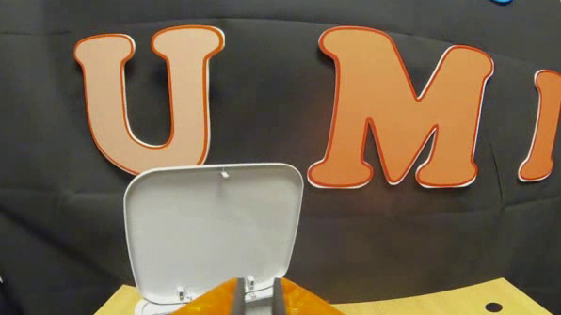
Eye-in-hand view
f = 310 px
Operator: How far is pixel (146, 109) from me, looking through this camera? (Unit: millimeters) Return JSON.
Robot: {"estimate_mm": 532}
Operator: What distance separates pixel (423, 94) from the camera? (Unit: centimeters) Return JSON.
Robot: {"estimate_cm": 51.6}
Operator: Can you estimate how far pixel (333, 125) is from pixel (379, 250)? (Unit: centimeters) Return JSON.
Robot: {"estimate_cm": 35.3}
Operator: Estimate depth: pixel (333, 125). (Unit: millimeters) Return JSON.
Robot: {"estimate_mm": 534}
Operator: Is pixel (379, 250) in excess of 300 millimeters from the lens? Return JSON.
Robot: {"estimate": true}
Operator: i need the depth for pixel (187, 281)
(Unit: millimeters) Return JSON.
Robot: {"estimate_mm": 347}
